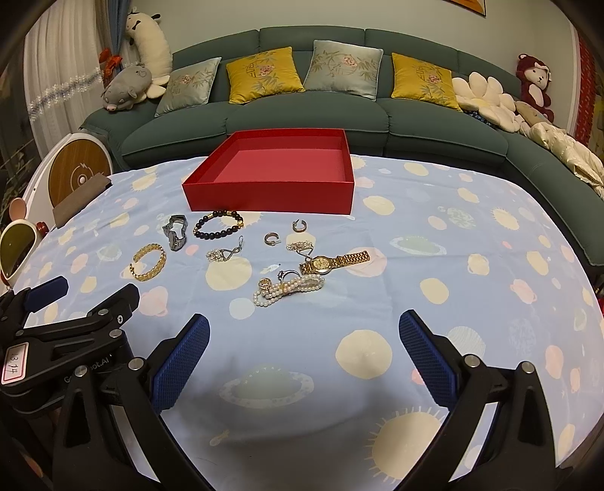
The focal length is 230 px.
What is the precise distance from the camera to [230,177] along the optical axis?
0.399m

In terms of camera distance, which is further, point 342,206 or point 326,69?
point 326,69

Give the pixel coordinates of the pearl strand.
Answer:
(288,289)

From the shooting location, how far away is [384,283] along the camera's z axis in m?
0.225

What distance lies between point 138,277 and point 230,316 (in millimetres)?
145

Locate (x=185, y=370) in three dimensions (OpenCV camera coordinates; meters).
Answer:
(-0.048, 0.052, 0.078)

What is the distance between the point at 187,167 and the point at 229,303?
0.382m

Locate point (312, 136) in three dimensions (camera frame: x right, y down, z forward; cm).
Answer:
(2.2, -23.1, 45.7)

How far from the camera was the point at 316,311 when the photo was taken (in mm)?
209

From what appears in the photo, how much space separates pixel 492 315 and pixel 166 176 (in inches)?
24.10

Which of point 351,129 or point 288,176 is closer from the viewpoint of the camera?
point 288,176

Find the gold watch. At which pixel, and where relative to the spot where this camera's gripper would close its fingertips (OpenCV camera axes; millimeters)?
[332,261], offset (32, -19, 121)

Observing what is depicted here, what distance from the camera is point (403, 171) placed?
1.317ft

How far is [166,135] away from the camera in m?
0.915

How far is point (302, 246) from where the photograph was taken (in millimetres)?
269

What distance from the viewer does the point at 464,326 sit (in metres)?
0.179

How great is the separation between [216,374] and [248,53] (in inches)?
67.84

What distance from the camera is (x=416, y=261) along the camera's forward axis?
24.4 cm
